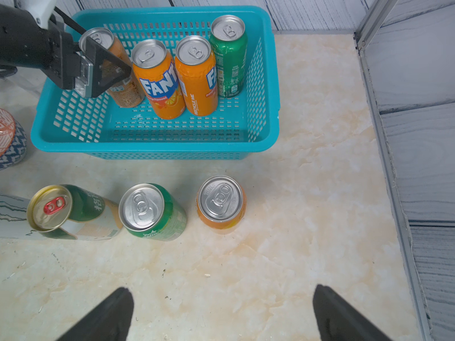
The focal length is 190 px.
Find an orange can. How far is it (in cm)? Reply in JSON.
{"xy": [150, 56], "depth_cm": 28.1}
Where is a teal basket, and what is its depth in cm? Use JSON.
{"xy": [78, 124], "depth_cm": 32.5}
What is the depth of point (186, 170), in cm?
35.7
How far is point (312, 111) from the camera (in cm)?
39.0
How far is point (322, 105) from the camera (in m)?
0.394
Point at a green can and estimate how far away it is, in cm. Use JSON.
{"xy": [152, 216], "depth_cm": 22.2}
